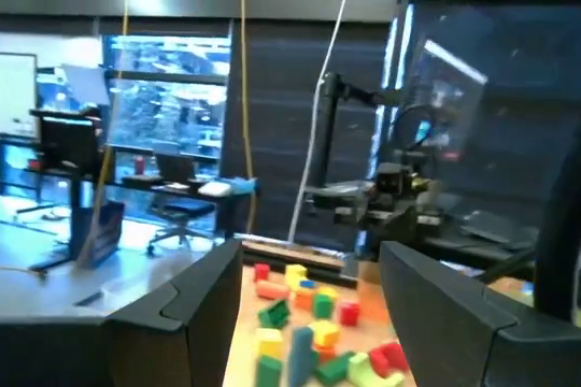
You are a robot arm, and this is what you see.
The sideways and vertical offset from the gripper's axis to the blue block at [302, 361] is 1.1 inches right and 10.9 inches down.
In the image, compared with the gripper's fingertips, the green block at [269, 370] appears lower.
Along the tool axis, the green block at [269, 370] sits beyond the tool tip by 6.6 inches.
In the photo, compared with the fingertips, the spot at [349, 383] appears lower.
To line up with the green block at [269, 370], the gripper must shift left.
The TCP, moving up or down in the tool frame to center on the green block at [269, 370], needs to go 8.8 inches down.
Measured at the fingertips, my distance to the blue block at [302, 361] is 14.3 inches.
